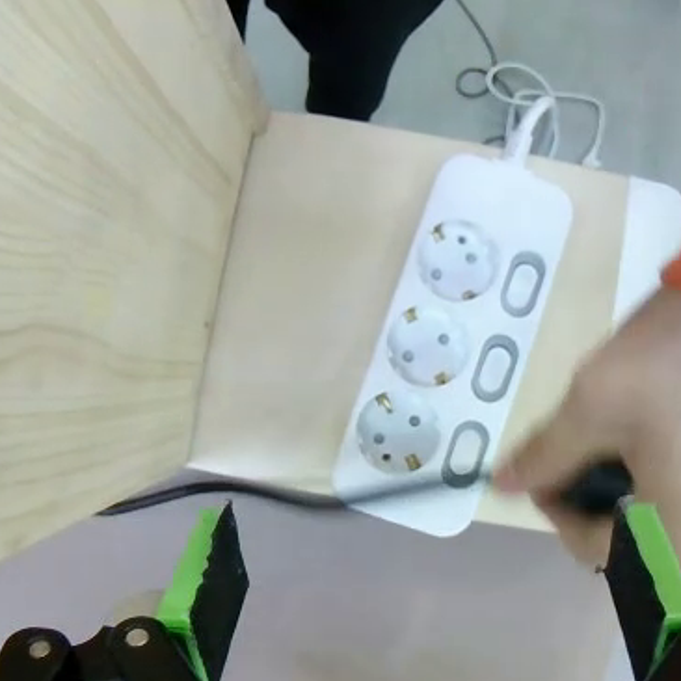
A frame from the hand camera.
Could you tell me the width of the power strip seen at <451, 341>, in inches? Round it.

~3 in

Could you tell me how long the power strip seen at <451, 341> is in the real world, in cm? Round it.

~18 cm

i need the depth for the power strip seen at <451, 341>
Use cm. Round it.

~31 cm

